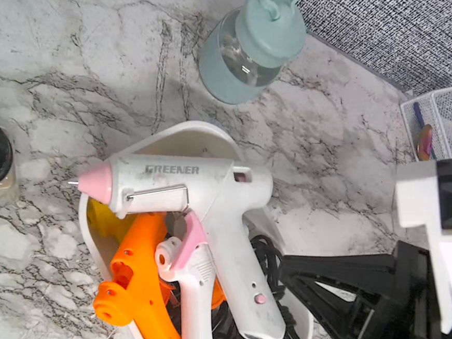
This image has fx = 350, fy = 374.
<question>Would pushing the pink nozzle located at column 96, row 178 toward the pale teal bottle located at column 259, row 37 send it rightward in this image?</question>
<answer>yes</answer>
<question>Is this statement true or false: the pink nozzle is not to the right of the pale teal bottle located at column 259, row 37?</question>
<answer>true</answer>
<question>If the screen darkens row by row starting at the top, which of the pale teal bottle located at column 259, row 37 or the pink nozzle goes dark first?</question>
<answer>the pale teal bottle</answer>
